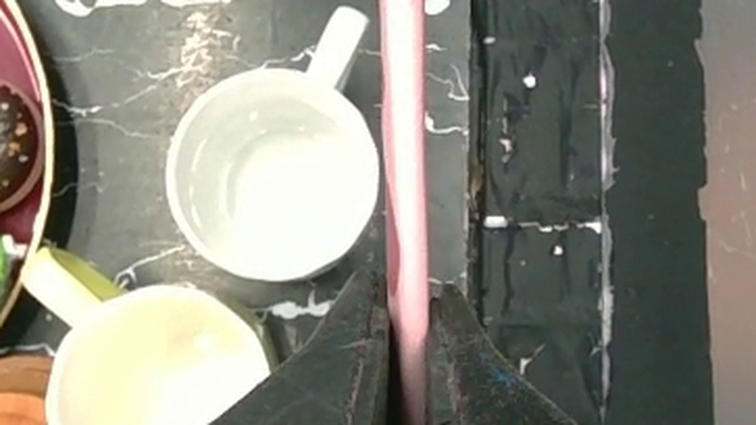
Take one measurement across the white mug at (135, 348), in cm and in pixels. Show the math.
Actual size ≈ 7.6 cm
Edges: (56, 350), (262, 346)
Size in pixels = sqrt((262 - 56)^2 + (350 - 346)^2) = 206 px
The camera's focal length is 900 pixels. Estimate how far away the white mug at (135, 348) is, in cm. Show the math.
Depth = focal length * actual size / size in pixels = 900 * 7.6 / 206 = 33.2 cm
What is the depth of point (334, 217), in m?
0.37
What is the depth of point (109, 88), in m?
0.46
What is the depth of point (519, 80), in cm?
47.9
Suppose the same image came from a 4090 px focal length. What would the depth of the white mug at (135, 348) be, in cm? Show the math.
Depth = focal length * actual size / size in pixels = 4090 * 7.6 / 206 = 150.9 cm
